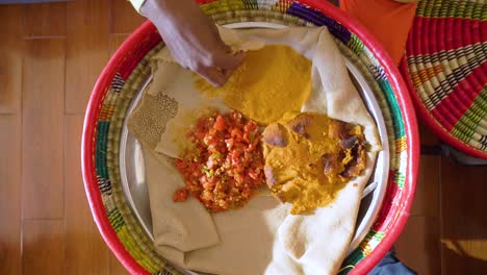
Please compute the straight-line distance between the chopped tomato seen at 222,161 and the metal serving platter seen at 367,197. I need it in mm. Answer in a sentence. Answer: Between the chopped tomato seen at 222,161 and the metal serving platter seen at 367,197, the distance is 222 millimeters.
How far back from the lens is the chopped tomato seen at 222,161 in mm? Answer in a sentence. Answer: The camera sees the chopped tomato seen at 222,161 at a depth of 1023 millimeters.
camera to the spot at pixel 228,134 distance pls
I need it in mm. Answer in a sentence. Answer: From the viewpoint of this photo, the spot at pixel 228,134 is 1030 millimeters away.
